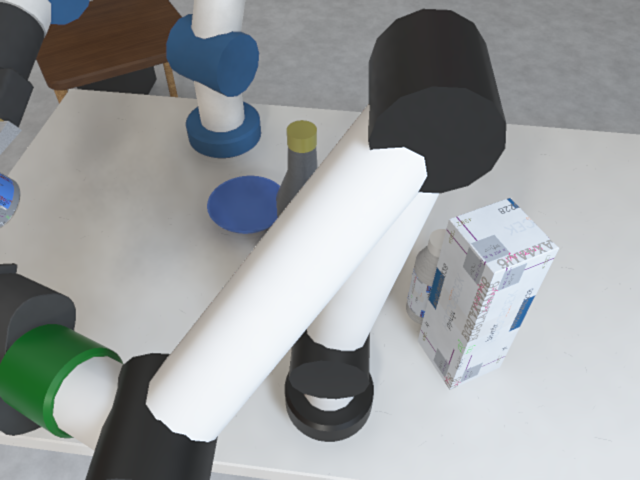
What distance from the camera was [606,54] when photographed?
246.8cm

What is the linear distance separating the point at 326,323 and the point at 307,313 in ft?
0.462

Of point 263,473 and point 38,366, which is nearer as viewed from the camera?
point 38,366

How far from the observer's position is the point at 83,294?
0.707m

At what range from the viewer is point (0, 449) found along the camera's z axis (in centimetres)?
131.8

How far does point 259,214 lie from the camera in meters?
0.794

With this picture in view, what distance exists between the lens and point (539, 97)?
225.4cm

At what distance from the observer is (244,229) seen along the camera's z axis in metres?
0.774

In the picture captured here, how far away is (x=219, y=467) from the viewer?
58.0 centimetres

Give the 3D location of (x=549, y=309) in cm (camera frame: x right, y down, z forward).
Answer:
(28.1, 8.5, 69.6)

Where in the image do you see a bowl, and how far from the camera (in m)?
(244, 204), 0.807 m

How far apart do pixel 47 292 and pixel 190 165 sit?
0.475 m

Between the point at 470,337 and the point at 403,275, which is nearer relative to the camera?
the point at 470,337

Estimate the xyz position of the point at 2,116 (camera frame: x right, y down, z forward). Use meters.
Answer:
(-0.319, -0.124, 0.570)

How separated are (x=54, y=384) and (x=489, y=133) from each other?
30.7 cm

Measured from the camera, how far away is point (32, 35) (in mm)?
624

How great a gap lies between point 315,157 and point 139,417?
32.4 centimetres

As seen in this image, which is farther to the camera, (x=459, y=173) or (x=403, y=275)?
(x=403, y=275)
